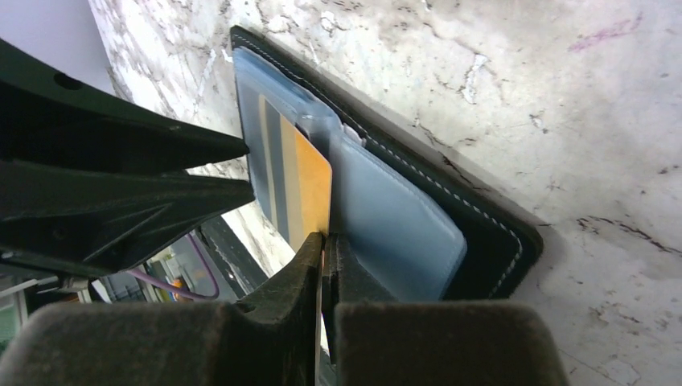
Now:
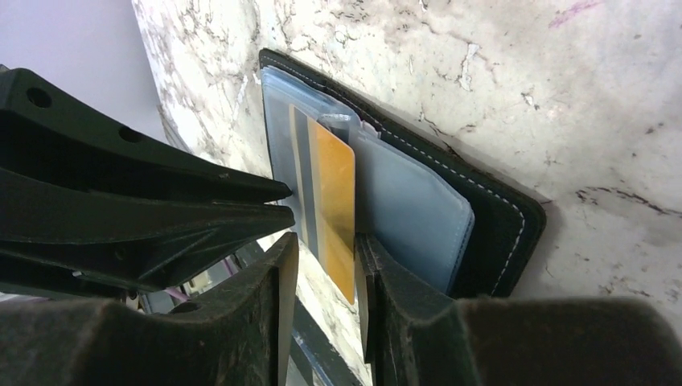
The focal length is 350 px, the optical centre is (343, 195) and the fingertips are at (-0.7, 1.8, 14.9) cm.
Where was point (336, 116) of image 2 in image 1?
[313, 116]
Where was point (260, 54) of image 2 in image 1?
[231, 31]
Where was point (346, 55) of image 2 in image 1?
[332, 45]
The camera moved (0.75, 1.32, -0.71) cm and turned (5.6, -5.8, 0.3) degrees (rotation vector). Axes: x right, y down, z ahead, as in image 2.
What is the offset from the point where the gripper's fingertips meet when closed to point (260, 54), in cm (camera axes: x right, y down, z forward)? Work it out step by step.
Same point in image 1: (231, 31)
Lens distortion: small
Corrected for the turn = (231, 31) rotated by (-5.6, 5.8, -0.3) degrees = (272, 75)
Disparity in y = 75 - 54 = 21 px
Pixels from centre = 75 - 195 = -120 px
Depth = (focal length * move down - pixels from centre * move ahead) / disparity = (350 * 1.32 - (-120) * (-0.71)) / 21 = (462 - 85.2) / 21 = 376.8 / 21 = 17.9 cm
Right of the camera = (x - centre x) * depth / focal length = (260 - 343) * 17.9 / 350 = -4.2 cm
Down from the camera = (y - centre y) * depth / focal length = (54 - 195) * 17.9 / 350 = -7.2 cm
From the fingertips = (right, down, depth) - fingertips = (-4.2, -7.2, 17.9) - (-0.7, 1.8, 14.9) = (-3.5, -9.0, 3.0) cm
Would the fingertips close on that exact spot? no
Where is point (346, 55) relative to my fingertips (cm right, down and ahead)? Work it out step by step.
Same point in image 1: (332, 45)
Lens distortion: small
Corrected for the turn = (332, 45) rotated by (-5.6, 5.8, -0.3) degrees = (367, 84)
Disparity in y = 84 - 55 = 29 px
Pixels from centre = 84 - 195 = -111 px
Depth = (focal length * move down - pixels from centre * move ahead) / disparity = (350 * 1.32 - (-111) * (-0.71)) / 29 = (462 - 78.81) / 29 = 383.19 / 29 = 13.2 cm
Right of the camera = (x - centre x) * depth / focal length = (346 - 343) * 13.2 / 350 = 0.1 cm
Down from the camera = (y - centre y) * depth / focal length = (55 - 195) * 13.2 / 350 = -5.3 cm
From the fingertips = (right, down, depth) - fingertips = (0.1, -5.3, 13.2) - (-0.7, 1.8, 14.9) = (0.8, -7.1, -1.7) cm
Would the fingertips close on that exact spot? no
